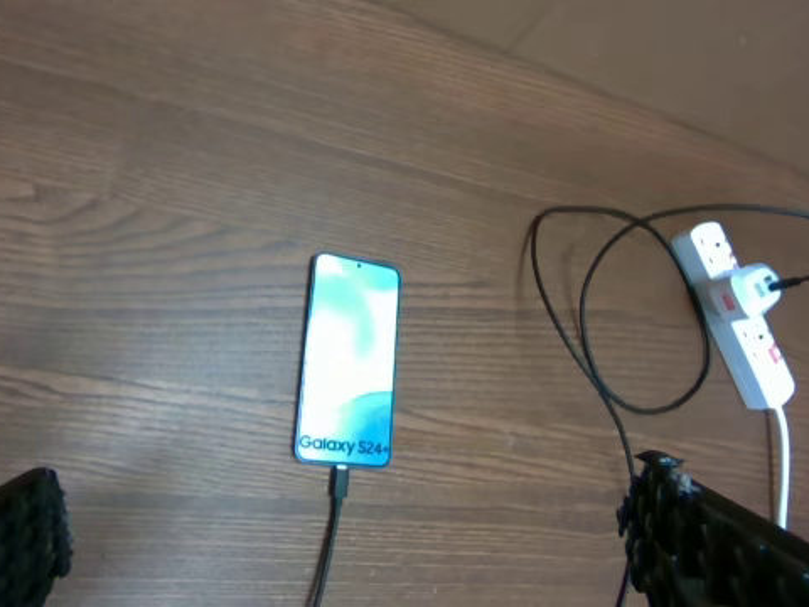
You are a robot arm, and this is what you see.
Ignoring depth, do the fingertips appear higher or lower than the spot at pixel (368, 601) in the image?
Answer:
The fingertips are higher in the image.
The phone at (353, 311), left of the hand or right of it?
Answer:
The phone at (353, 311)? right.
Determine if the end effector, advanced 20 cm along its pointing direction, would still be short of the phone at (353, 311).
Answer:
Yes.
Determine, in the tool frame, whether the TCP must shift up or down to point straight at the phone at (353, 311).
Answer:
Move the gripper down.
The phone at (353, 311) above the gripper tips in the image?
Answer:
Yes.
